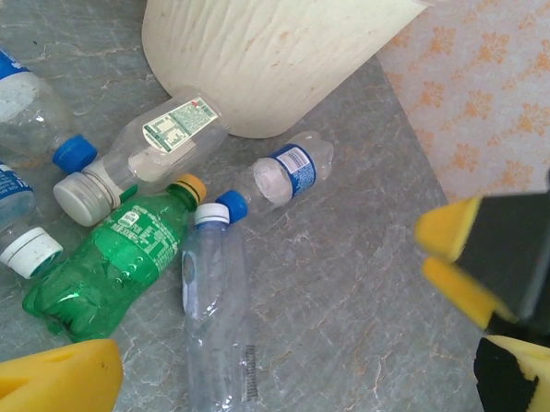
**Would pulling the green bottle at [85, 295] to the right bring it closer to the centre of the photo?**
yes

**With a dark bar growing down from the image's top, would the green bottle at [85, 295] stay uncovered longer than the blue Pepsi label at [17, 184]?**
yes

**If the robot must leave behind whichever item appears nearer the bottom of the photo, which of the green bottle at [85, 295] or the blue Pepsi label at [17, 184] does it take?**
the blue Pepsi label

**Would taping a card over the right half of the image leave the green bottle at [85, 295] mostly uncovered?**
yes

